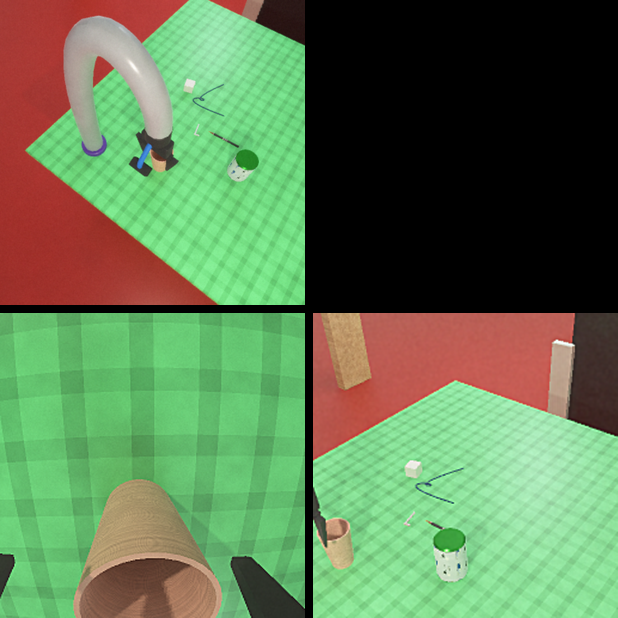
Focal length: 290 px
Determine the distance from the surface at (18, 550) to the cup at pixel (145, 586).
Close to 12.8 centimeters.
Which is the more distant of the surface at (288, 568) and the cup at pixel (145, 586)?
The surface at (288, 568) is farther.
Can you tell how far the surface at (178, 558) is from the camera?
Somewhere near 12.2 centimeters.
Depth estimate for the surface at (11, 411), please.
Estimated at 19.6 centimeters.
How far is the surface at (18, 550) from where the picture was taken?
Somewhere near 23.8 centimeters.
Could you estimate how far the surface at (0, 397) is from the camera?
19.2 centimeters, roughly.
